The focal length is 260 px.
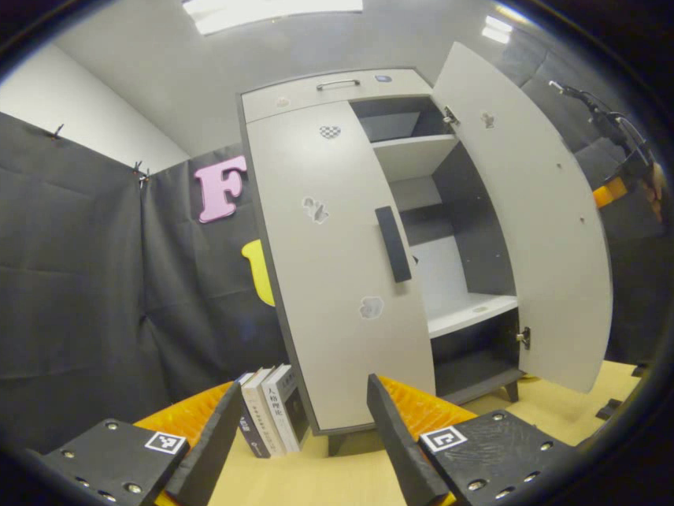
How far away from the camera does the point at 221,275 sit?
1.020 metres

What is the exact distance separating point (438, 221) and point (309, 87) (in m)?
0.593

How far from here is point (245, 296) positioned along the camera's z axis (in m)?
1.016

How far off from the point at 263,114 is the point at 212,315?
92.7cm

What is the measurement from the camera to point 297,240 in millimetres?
476

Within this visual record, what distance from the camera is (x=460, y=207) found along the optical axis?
2.187ft

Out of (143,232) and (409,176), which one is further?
(143,232)

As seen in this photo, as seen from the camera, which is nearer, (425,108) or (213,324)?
(425,108)

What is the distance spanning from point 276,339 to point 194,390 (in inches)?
21.11

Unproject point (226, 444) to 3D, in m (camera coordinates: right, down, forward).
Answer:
(-0.050, 0.108, 0.080)

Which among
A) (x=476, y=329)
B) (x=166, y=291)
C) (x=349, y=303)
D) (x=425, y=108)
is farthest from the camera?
(x=166, y=291)

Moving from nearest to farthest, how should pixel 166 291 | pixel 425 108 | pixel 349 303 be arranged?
pixel 349 303 → pixel 425 108 → pixel 166 291

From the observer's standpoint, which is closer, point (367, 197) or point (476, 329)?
point (367, 197)

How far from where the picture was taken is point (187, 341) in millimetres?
934

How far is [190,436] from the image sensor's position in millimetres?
64

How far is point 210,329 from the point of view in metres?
0.972

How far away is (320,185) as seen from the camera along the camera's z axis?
1.596 feet

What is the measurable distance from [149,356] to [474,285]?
1.312 meters

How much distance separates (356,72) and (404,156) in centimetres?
30.4

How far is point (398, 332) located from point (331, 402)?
20.8 centimetres

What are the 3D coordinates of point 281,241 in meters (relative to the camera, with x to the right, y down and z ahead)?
(-0.107, -0.026, 0.479)

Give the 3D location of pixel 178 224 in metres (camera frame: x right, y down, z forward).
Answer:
(-0.752, -0.164, 1.026)

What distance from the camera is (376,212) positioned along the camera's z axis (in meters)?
0.433
